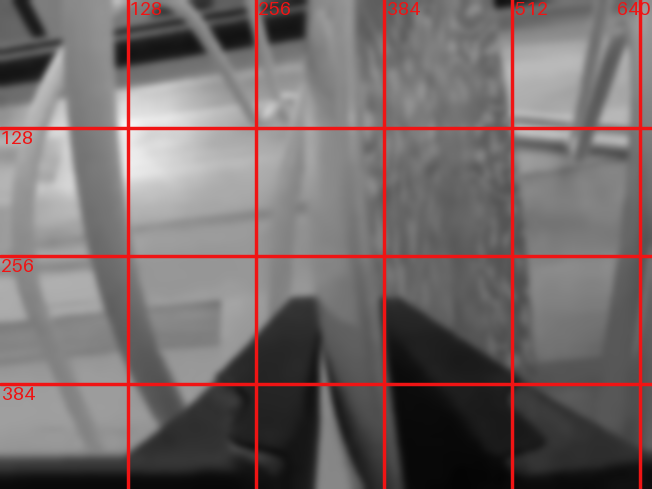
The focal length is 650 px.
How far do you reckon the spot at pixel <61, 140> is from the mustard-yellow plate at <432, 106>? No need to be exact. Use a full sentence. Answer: Measured point to point, the spot at pixel <61, 140> and the mustard-yellow plate at <432, 106> are 289 millimetres apart.
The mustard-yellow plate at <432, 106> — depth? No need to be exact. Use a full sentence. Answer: The camera is separated from the mustard-yellow plate at <432, 106> by 147 millimetres.
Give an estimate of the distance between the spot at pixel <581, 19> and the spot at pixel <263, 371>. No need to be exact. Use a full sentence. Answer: In the real scene, the spot at pixel <581, 19> and the spot at pixel <263, 371> are separated by 361 millimetres, point to point.
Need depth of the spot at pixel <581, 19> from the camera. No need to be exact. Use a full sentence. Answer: The camera is separated from the spot at pixel <581, 19> by 370 millimetres.
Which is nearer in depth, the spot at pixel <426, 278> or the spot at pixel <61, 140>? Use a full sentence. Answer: Weighing the spot at pixel <426, 278> against the spot at pixel <61, 140> for camera distance, the nearer is the spot at pixel <426, 278>.
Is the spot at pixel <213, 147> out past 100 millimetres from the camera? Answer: Yes.
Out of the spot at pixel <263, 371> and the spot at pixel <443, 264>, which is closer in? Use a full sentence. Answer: Of the spot at pixel <263, 371> and the spot at pixel <443, 264>, the lower depth value goes to the spot at pixel <263, 371>.
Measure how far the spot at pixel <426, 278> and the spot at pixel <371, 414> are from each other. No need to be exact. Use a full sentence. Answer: The estimated distance from the spot at pixel <371, 414> to the spot at pixel <426, 278> is 59 millimetres.
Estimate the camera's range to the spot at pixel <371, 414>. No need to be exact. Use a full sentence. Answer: Relative to the camera, the spot at pixel <371, 414> sits at a depth of 84 millimetres.
